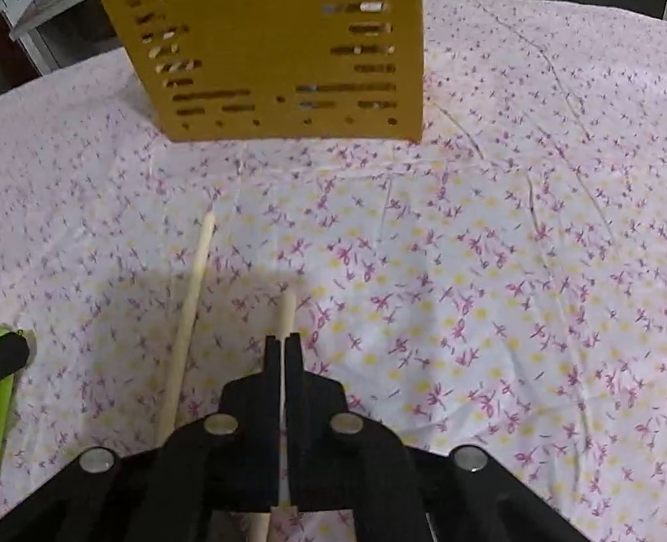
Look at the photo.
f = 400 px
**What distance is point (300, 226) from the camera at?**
About 18.0cm.

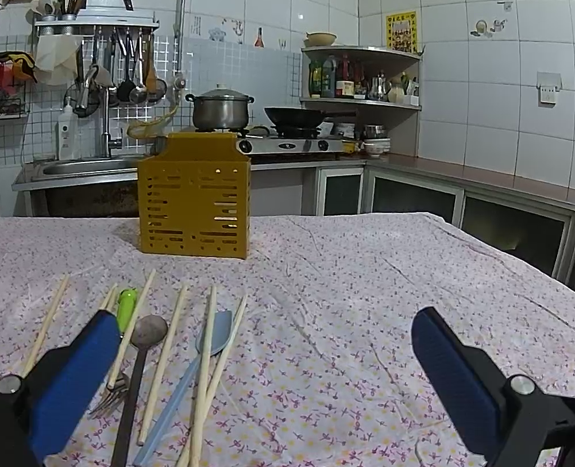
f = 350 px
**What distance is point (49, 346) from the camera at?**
About 25.1cm.

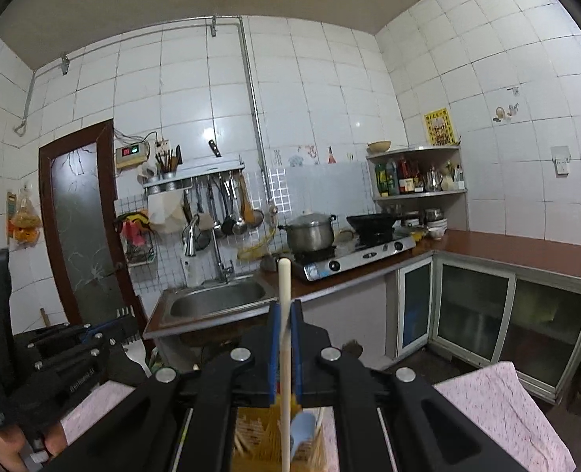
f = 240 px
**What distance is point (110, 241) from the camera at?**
About 119.9cm.

